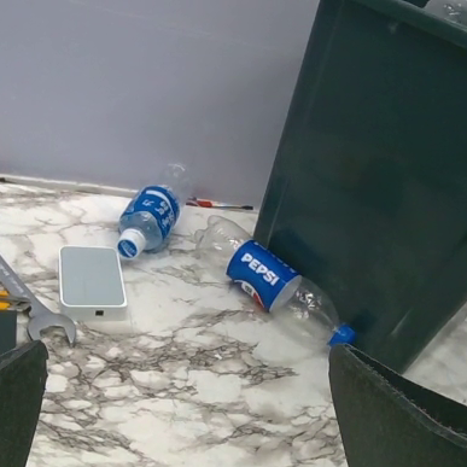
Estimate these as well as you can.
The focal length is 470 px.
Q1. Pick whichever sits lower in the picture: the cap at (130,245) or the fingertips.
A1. The fingertips.

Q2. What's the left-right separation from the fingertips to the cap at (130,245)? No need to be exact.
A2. Left 9 cm.

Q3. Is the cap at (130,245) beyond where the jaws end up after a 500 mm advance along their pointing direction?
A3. No.

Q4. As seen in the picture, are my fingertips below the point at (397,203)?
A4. Yes.

